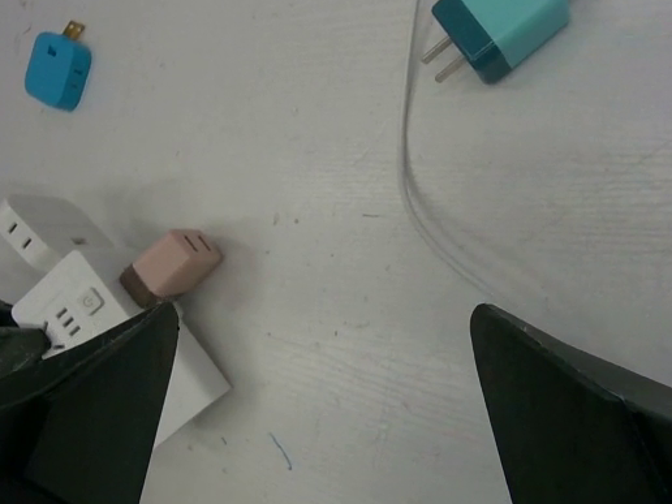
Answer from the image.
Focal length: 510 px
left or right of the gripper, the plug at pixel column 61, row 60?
left
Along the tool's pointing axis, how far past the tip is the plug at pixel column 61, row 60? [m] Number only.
0.301
